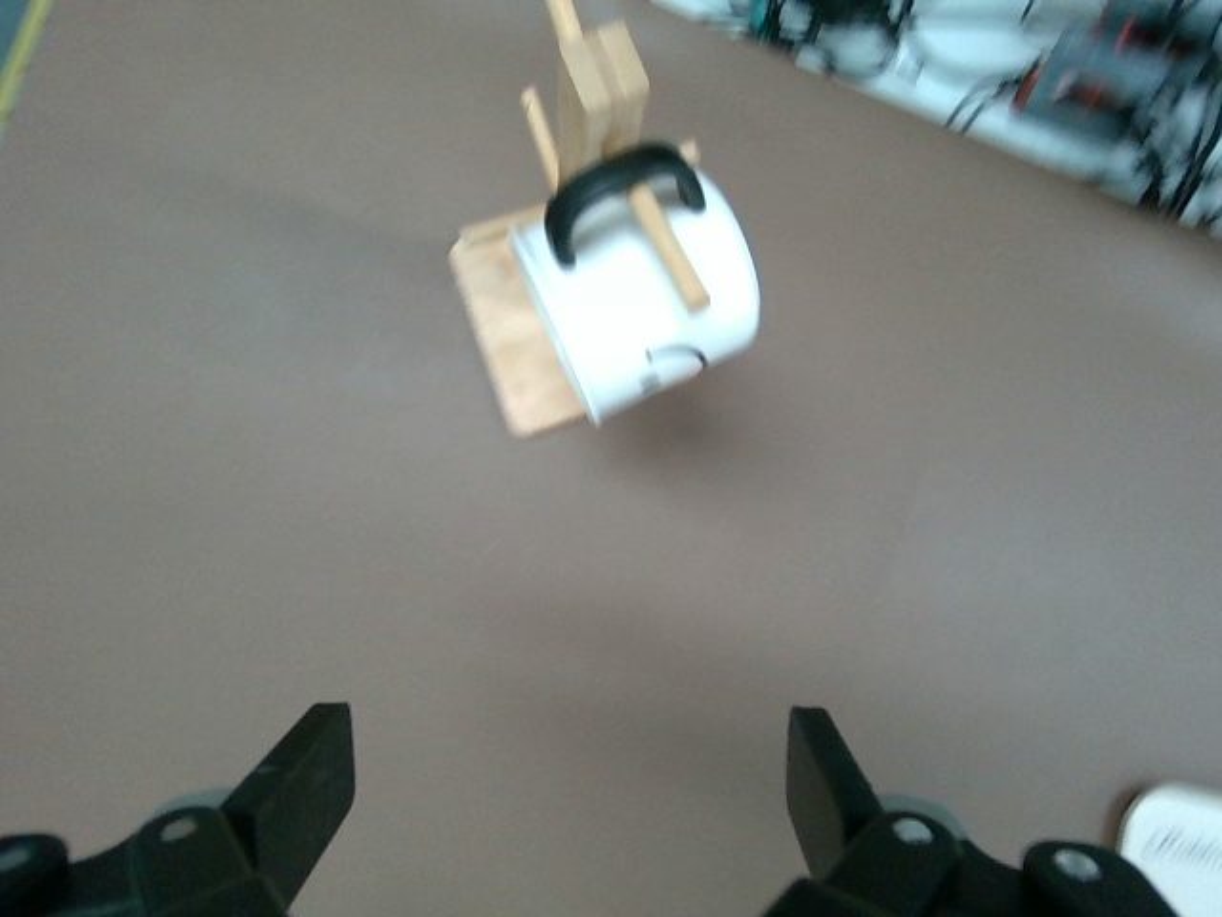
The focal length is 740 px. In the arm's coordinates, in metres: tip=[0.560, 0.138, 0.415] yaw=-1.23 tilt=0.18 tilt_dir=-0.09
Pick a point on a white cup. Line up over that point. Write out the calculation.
White cup: pixel (631, 342)
Spot straight below the gripper: (566, 586)
Offset right in the image ≈ 0.028 m
Offset up in the image ≈ 0.124 m
Image right, in the arm's axes = (cos(yaw), sin(yaw)) = (cos(-1.23), sin(-1.23)) = (0.334, -0.942)
Image up, in the arm's axes = (-sin(yaw), cos(yaw)) = (0.942, 0.334)
Move = offset right × image right + offset up × image up = 0.028 × (0.334, -0.942) + 0.124 × (0.942, 0.334) = (0.126, 0.015) m
New position = tip + move = (0.560, 0.138) + (0.126, 0.015) = (0.686, 0.153) m
Length of the move = √(0.126² + 0.015²) = 0.127 m
Lined up to begin with (within 0.02 m)? 0.127 ≥ 0.02, so no
